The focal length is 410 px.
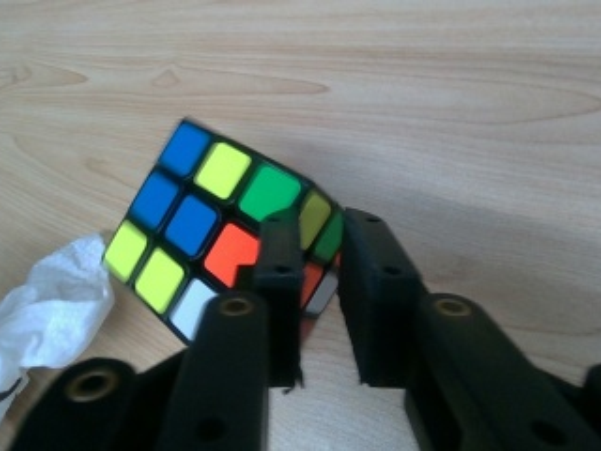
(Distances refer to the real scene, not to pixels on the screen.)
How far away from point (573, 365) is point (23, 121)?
1.121 ft

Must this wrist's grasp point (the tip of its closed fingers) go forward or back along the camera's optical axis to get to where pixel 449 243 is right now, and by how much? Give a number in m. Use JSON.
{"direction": "forward", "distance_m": 0.030}

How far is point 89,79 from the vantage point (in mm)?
259

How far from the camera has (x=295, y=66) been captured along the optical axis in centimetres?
19.0

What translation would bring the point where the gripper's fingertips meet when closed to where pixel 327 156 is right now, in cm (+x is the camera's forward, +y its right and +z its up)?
(5.8, 0.8, 3.7)

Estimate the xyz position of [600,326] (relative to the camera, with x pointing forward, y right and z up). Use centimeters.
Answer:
(12.0, 8.5, -2.9)

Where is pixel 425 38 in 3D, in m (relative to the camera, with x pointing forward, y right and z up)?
(0.166, 0.050, 0.075)

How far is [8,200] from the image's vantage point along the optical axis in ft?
0.86

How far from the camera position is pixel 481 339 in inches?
2.53

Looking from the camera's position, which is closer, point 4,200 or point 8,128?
point 4,200

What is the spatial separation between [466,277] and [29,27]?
1.215ft

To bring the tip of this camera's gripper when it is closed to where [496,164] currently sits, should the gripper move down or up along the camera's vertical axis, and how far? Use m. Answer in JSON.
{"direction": "up", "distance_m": 0.029}

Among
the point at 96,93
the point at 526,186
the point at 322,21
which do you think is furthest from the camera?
the point at 96,93

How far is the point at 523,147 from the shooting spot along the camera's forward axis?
141 mm

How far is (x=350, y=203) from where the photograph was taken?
0.528 ft

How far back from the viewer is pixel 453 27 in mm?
162

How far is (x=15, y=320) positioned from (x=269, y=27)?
0.589 feet

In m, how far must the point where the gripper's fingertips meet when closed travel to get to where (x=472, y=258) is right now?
0.06

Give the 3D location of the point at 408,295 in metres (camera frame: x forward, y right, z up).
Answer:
(0.076, 0.020, -0.013)

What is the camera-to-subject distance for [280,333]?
78 mm

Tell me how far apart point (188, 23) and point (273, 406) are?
0.682ft

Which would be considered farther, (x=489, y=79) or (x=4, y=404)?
(x=4, y=404)

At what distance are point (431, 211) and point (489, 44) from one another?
0.220ft

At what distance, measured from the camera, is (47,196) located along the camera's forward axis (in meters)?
0.25

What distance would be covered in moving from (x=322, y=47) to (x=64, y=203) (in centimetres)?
17.3

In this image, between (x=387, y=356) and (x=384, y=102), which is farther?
(x=384, y=102)

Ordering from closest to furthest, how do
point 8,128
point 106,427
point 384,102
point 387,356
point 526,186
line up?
point 106,427 → point 387,356 → point 526,186 → point 384,102 → point 8,128
